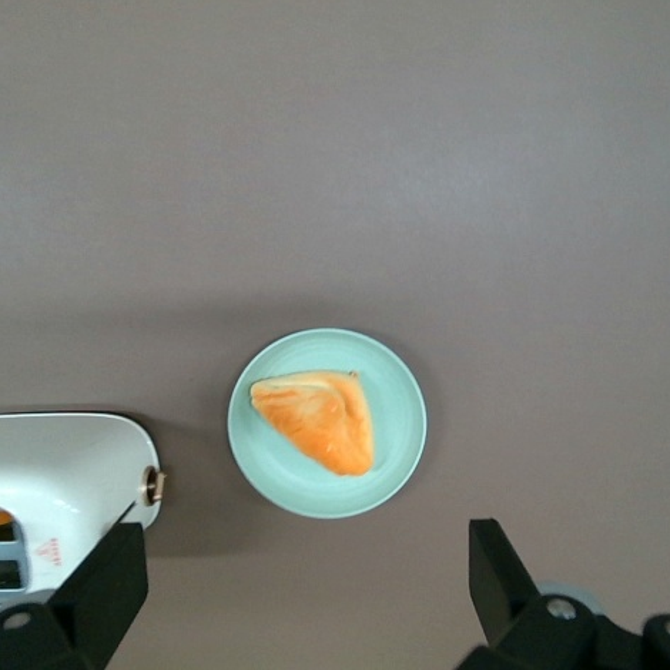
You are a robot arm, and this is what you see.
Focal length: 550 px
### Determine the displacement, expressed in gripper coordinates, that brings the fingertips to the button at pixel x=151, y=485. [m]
Left 0.19 m, down 0.15 m, forward 0.38 m

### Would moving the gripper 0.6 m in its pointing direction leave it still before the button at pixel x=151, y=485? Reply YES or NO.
NO

